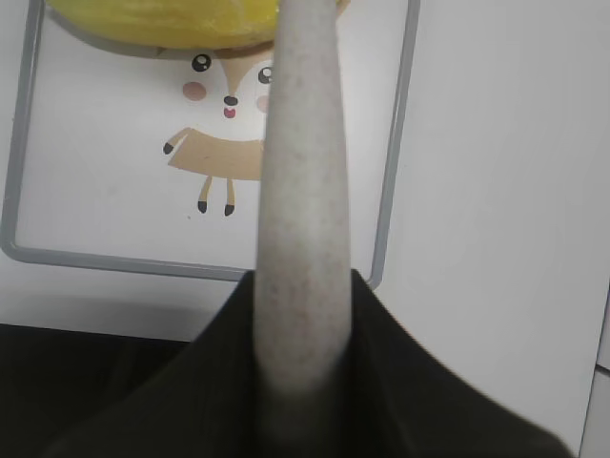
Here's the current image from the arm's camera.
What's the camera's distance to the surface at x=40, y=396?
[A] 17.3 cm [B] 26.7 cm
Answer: B
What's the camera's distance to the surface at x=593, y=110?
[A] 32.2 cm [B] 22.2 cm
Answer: A
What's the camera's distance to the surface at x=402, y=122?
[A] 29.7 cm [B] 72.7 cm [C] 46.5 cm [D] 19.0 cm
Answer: A
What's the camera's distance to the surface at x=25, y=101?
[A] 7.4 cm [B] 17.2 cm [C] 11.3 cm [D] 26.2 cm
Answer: D
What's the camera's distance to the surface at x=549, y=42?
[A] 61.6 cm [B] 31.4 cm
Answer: B
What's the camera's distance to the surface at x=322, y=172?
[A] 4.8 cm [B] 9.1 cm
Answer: B
